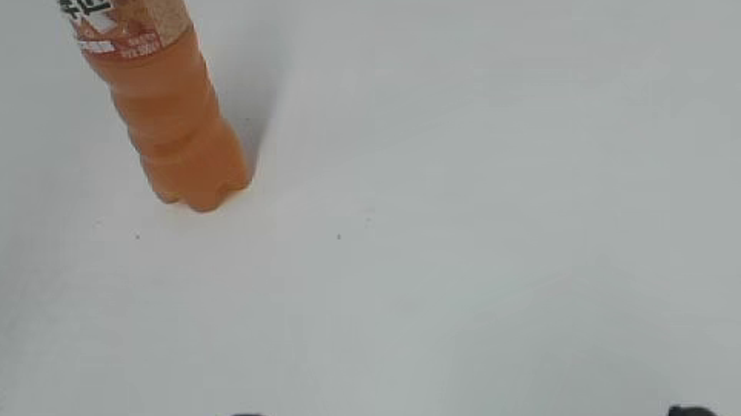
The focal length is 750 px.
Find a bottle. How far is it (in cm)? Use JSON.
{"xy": [129, 20], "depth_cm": 38.6}
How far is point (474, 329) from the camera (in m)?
0.432
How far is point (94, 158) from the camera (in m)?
0.532
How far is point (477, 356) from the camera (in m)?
0.420
